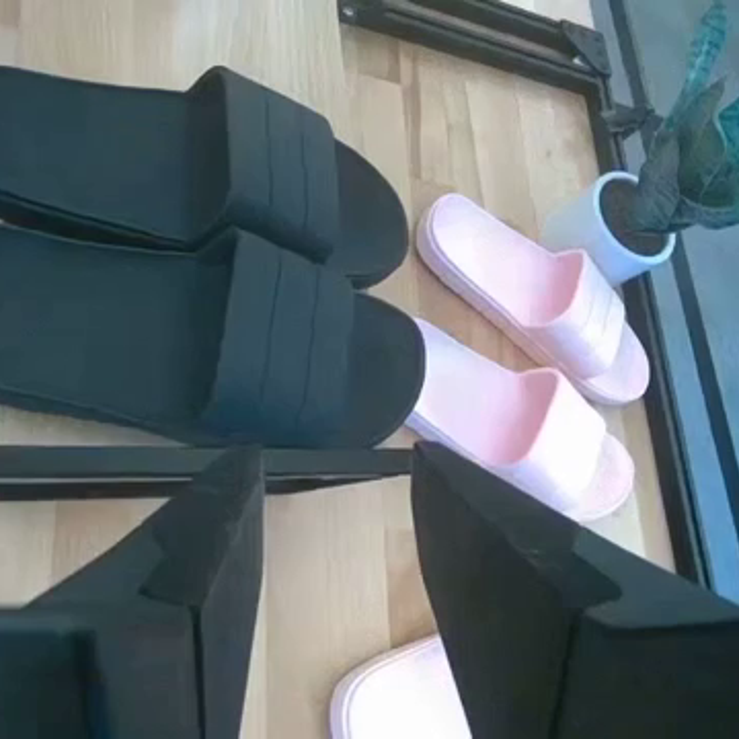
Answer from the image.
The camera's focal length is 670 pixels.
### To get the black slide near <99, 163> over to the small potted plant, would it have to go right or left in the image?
right

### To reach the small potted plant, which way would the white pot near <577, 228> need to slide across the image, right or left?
right

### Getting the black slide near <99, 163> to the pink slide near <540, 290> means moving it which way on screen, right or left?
right

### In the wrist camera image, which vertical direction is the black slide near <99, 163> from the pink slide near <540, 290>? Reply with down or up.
up

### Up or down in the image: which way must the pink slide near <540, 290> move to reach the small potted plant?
up

